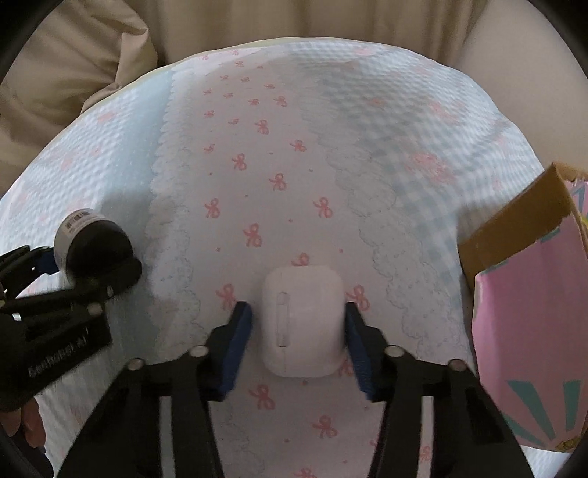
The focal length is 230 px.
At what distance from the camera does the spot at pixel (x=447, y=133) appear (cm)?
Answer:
17.9 centimeters, roughly.
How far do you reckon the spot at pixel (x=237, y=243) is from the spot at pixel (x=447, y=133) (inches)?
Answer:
approx 9.6 inches
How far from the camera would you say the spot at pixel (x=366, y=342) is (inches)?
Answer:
3.2 inches or so.
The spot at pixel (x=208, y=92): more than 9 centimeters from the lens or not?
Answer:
Yes
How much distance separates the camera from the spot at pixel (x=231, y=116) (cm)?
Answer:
It's 18.9 centimeters away.
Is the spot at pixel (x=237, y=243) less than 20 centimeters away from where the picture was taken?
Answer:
Yes
